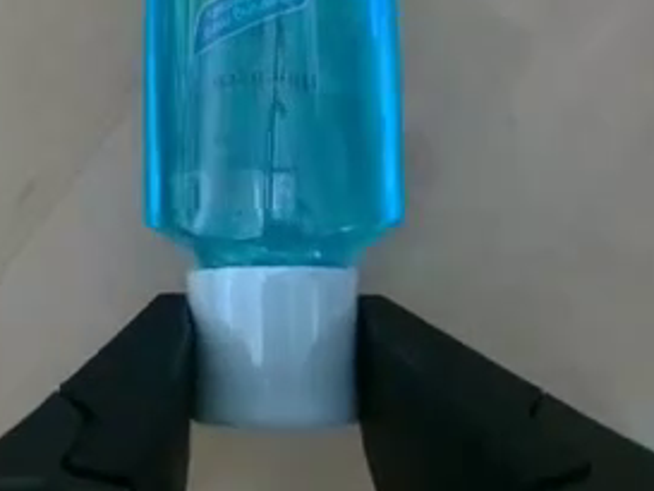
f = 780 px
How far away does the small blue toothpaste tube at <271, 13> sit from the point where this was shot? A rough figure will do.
10 cm
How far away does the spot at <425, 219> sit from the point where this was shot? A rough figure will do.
13 cm
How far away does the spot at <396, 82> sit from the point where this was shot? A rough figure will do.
11 cm
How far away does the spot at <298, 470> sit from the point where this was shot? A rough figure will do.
12 cm
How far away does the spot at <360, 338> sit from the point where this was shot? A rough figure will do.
10 cm
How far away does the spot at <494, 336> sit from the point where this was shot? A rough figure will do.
13 cm
